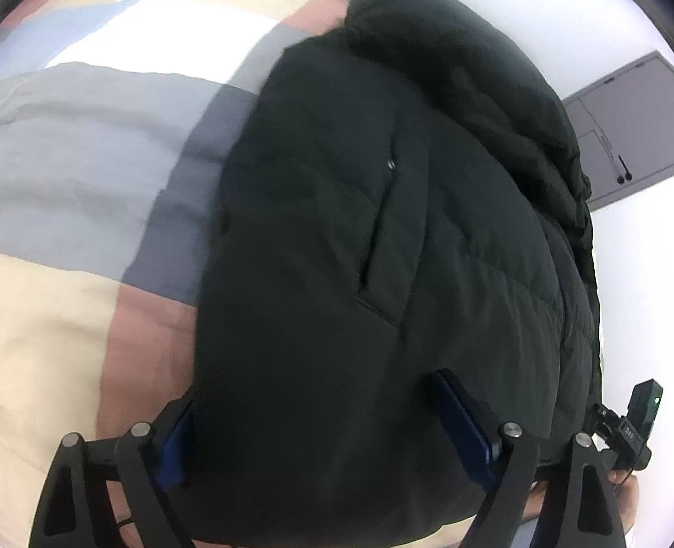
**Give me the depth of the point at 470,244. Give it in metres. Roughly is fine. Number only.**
0.15

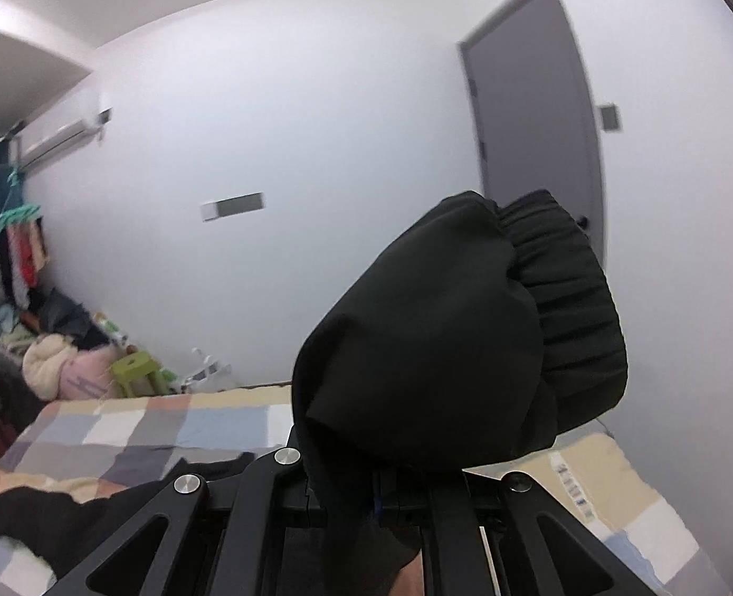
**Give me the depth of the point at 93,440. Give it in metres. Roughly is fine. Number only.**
0.61

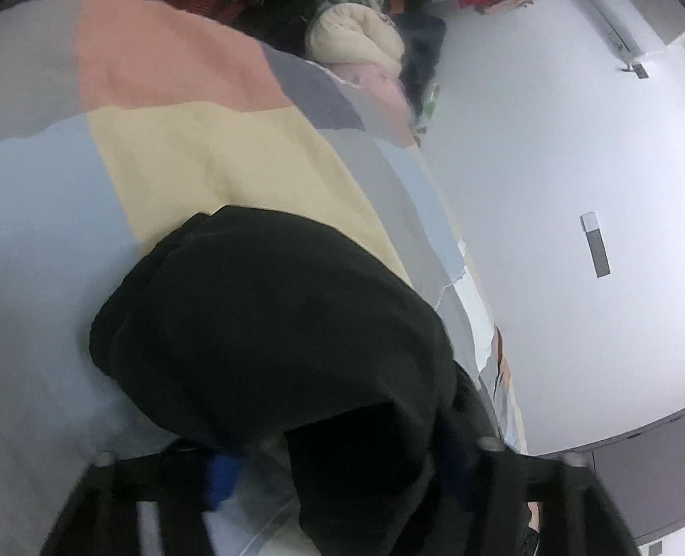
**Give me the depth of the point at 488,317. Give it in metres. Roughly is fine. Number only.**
0.55

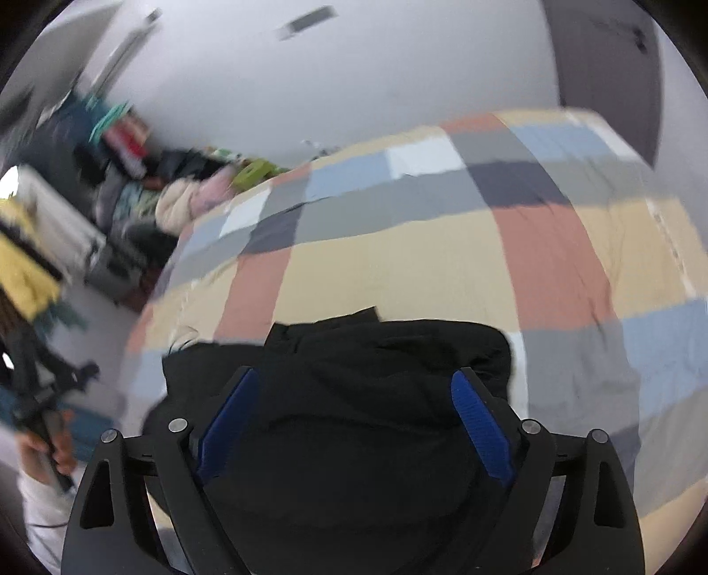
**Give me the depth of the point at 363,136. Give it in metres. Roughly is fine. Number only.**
1.57

